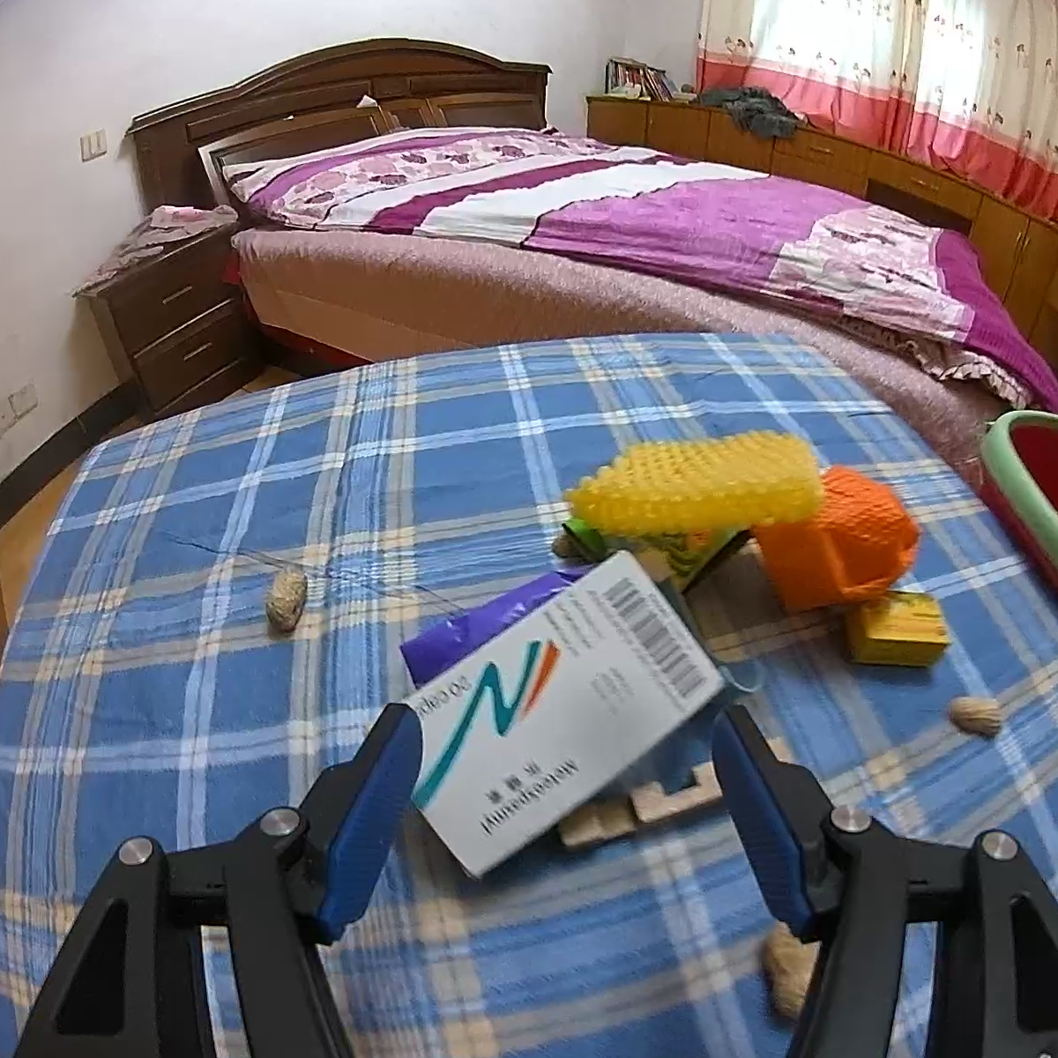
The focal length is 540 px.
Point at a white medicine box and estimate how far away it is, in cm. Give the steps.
Pixel: (570, 705)
Edge pixels: (495, 636), (603, 789)
Size in pixels = √((603 − 495)² + (789 − 636)²) = 187 px
Real size ≈ 4.9 cm
Depth = focal length × real size / size in pixels = 540 × 4.9 / 187 = 14.1 cm
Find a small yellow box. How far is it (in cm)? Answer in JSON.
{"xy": [896, 630], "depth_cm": 17.8}
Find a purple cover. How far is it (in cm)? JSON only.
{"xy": [666, 220], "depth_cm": 74.0}
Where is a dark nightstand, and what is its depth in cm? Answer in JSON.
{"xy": [165, 317], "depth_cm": 103.4}
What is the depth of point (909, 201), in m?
1.85
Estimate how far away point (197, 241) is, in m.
1.00
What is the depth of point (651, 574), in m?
0.19
